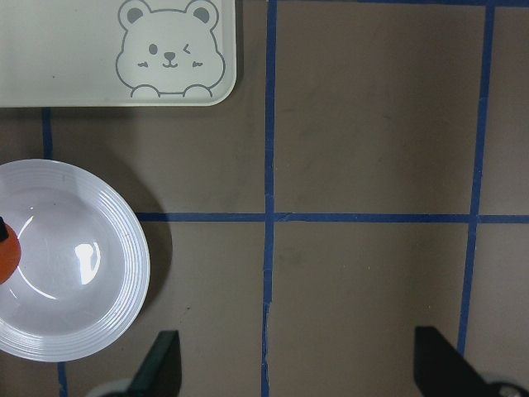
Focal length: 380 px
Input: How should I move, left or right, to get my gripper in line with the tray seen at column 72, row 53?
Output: Left!
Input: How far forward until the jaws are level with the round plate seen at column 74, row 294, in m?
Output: Estimated 0.273 metres.
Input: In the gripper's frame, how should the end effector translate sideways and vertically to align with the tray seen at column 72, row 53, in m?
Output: The alignment correction needed for the tray seen at column 72, row 53 in the gripper frame is 0.218 metres left and 0.183 metres up.
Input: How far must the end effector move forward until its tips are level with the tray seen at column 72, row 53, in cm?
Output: 26.7 centimetres in the pointing direction.
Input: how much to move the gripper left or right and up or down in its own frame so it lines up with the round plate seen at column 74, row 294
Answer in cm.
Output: In the gripper's own frame, pointing the fingers straight at the round plate seen at column 74, row 294 calls for a shift of 23.3 centimetres left and 8.3 centimetres down.
